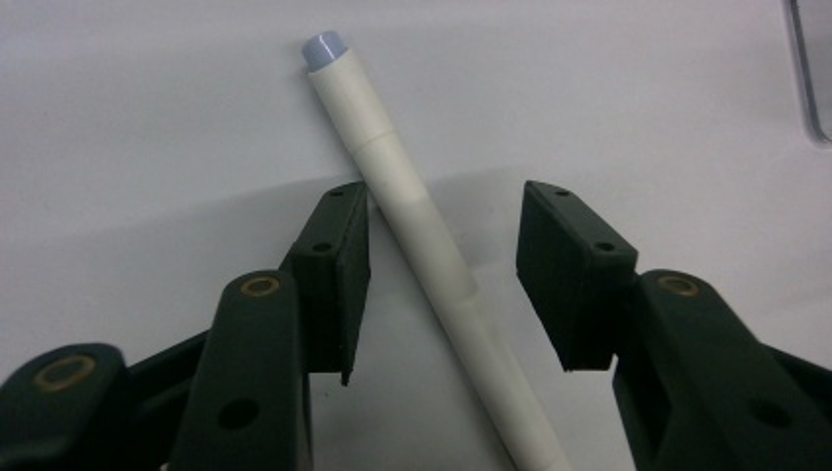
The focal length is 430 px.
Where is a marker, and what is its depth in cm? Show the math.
Location: (344, 91)
Edge pixels: (413, 267), (455, 245)
Size in the image = sqrt((455 - 413)^2 + (267 - 245)^2) = 47 px
Real size: about 1.2 cm
Depth = focal length * real size / size in the image = 430 * 1.2 / 47 = 11.0 cm
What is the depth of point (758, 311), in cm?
14.1
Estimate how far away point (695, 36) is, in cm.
14.1
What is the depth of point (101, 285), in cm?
10.2
